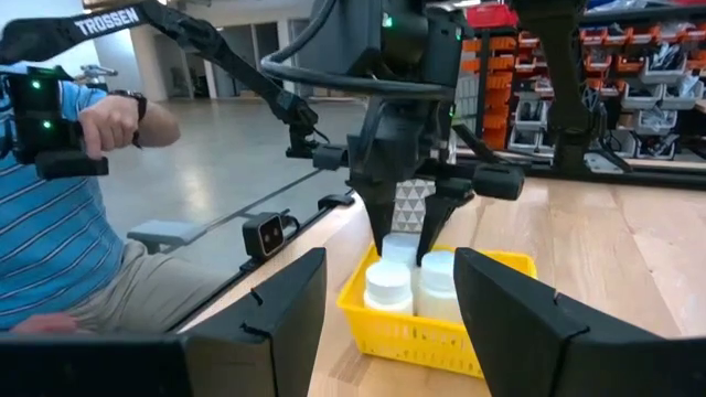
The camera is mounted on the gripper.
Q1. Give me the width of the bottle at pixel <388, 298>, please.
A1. around 35 millimeters

